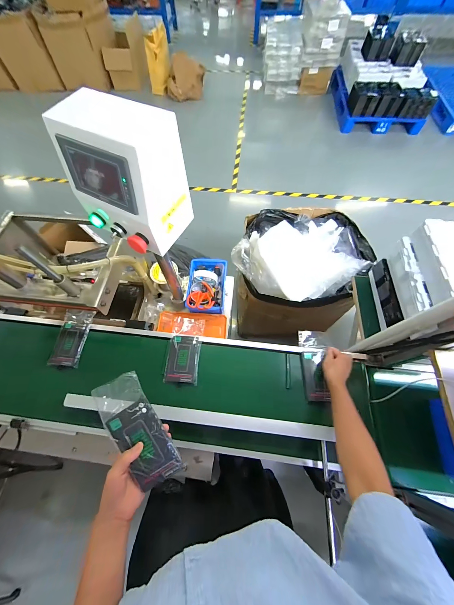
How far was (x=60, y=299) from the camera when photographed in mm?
529

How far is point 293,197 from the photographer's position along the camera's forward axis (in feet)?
6.526

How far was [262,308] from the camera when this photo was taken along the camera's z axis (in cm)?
127.2

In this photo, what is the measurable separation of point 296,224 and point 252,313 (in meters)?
0.523

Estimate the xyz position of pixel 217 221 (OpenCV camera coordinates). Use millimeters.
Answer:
(-83, -686, 1931)

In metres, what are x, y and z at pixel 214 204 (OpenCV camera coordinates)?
(-0.102, -0.815, 1.898)

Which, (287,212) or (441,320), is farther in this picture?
(287,212)

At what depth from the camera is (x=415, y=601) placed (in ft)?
0.723

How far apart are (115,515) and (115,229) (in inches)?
18.67

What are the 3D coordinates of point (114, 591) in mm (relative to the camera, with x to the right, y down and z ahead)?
(-158, 402, 321)

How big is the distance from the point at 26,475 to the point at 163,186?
4.953 feet

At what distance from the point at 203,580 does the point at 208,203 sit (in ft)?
6.506

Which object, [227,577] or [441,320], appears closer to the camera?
[227,577]

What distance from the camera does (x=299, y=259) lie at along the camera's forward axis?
1.089m

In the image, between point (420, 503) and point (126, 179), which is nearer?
point (126, 179)

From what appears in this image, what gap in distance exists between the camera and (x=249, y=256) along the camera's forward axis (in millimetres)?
1056

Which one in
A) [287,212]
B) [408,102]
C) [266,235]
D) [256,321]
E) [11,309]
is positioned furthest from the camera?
[408,102]

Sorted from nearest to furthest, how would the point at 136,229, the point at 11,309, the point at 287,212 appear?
the point at 136,229 < the point at 11,309 < the point at 287,212

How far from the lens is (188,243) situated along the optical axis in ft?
6.313

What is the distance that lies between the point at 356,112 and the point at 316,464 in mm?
2738

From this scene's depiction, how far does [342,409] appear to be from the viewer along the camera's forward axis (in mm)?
516

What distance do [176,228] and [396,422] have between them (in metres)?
0.891

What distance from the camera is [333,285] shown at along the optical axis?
105.2 cm
